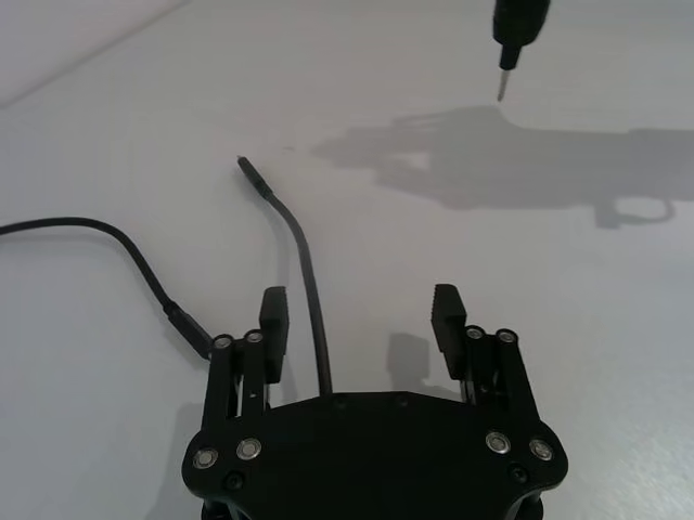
Estimate the true distance between point (x=45, y=314) and point (x=329, y=502). Use a full sentence.
The distance from point (x=45, y=314) to point (x=329, y=502) is 19 cm.
Give the depth of point (x=455, y=99) relative to the camera. Use a full sentence.
Along the camera's viewing axis, point (x=455, y=99) is 31 cm out.
So which is further, point (x=561, y=91) or point (x=447, y=325)? Use a full sentence.
Checking point (x=561, y=91) against point (x=447, y=325), the farther from the camera turns out to be point (x=561, y=91).
What's the camera's distance to point (x=45, y=314)? Use a full sentence.
The depth of point (x=45, y=314) is 21 cm.
What's the distance to point (x=403, y=268) from the camera position? Use a full sentence.
From where the picture was taken, point (x=403, y=268) is about 21 cm away.
Is the distance from the camera to point (x=329, y=502) greater than the distance to point (x=614, y=263)?
no
